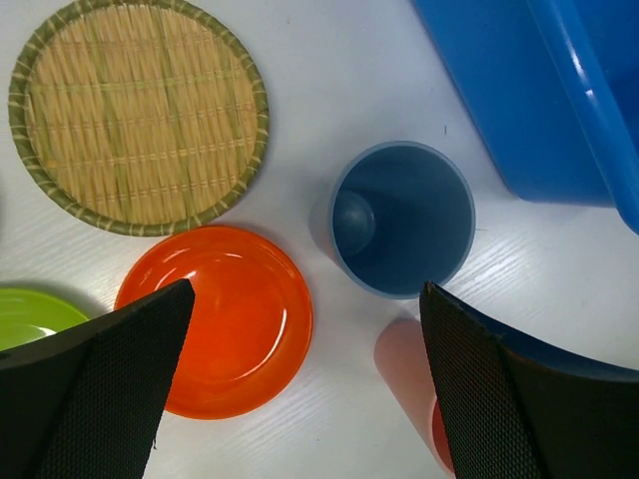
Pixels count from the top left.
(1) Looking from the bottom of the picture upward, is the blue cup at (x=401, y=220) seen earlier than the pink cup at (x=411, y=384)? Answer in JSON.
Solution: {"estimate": "no"}
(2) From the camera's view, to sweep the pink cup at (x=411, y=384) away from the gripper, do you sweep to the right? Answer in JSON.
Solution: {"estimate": "yes"}
